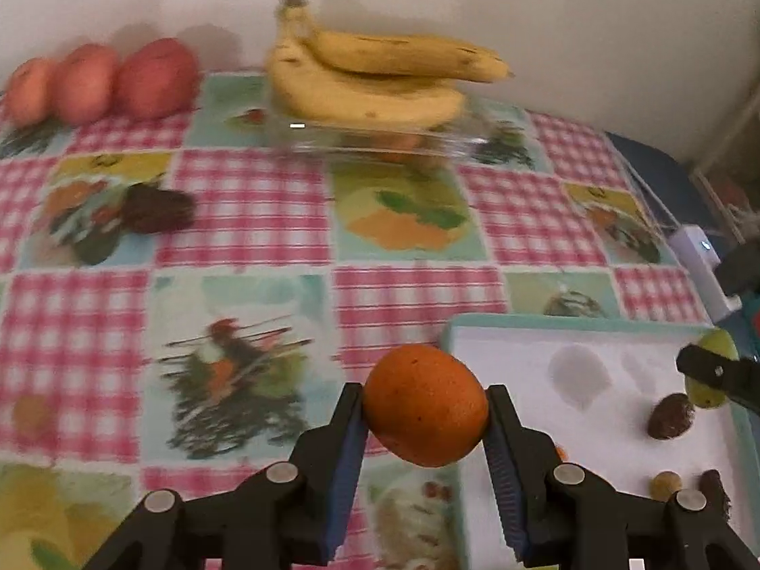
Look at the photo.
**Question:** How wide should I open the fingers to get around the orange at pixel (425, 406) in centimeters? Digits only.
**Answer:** 3.4

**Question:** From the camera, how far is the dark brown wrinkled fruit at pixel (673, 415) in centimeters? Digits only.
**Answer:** 26.5

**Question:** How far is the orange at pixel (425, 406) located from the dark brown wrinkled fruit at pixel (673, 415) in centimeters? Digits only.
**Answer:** 26.5

